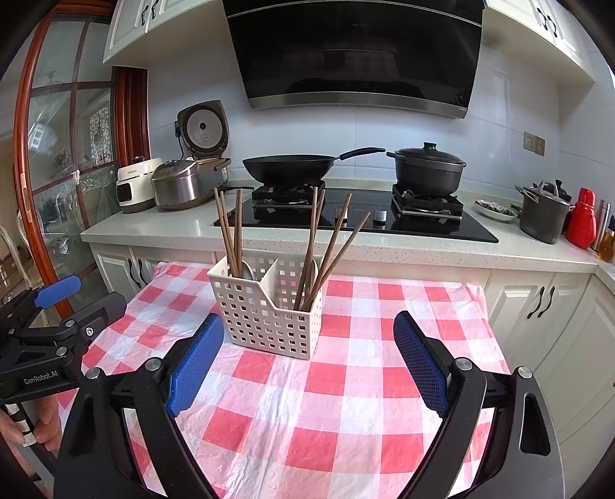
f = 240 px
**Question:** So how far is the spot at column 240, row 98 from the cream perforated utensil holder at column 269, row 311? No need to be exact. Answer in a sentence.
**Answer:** distance from the spot at column 240, row 98 to the cream perforated utensil holder at column 269, row 311 is roughly 103 centimetres

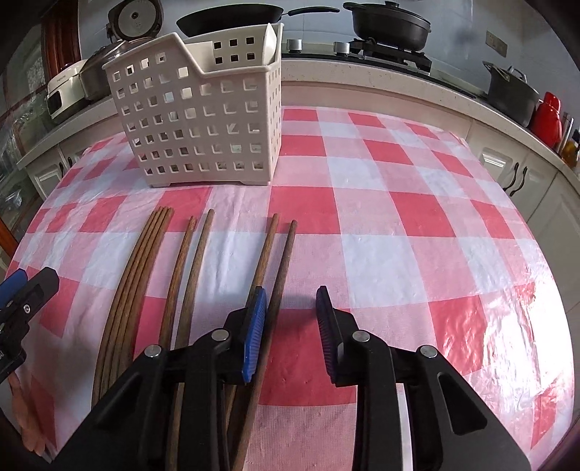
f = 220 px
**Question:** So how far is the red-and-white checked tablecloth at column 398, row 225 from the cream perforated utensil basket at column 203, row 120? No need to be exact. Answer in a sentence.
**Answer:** distance from the red-and-white checked tablecloth at column 398, row 225 to the cream perforated utensil basket at column 203, row 120 is roughly 18 centimetres

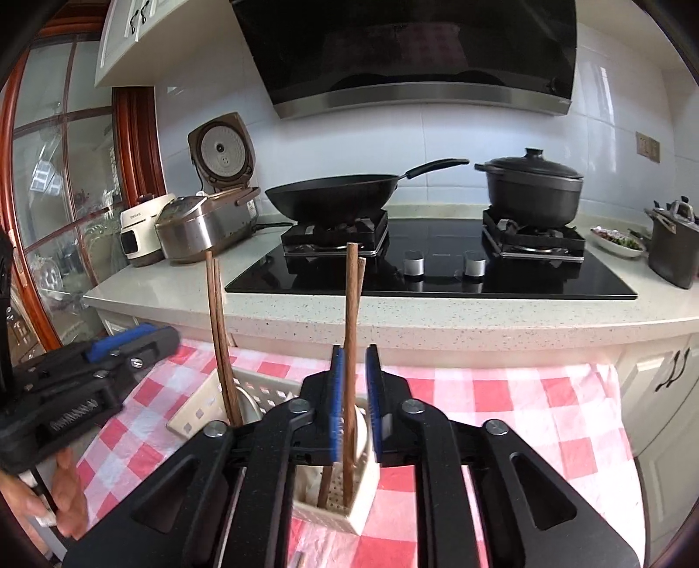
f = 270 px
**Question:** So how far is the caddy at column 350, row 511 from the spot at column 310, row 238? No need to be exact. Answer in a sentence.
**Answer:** distance from the caddy at column 350, row 511 to the spot at column 310, row 238 is roughly 51 centimetres

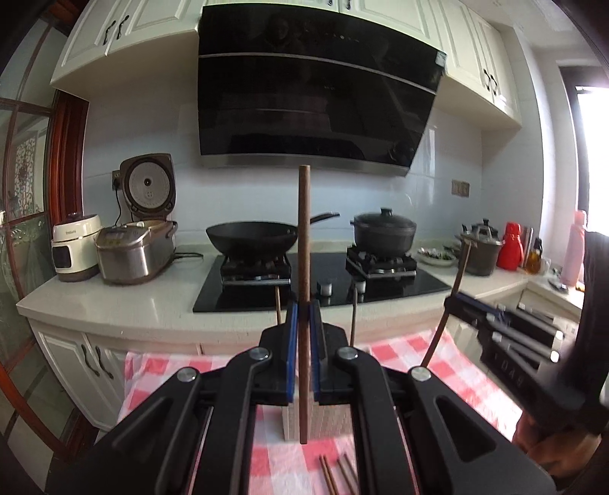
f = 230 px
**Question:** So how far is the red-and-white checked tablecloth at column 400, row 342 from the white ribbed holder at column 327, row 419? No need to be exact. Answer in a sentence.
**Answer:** distance from the red-and-white checked tablecloth at column 400, row 342 to the white ribbed holder at column 327, row 419 is roughly 36 centimetres

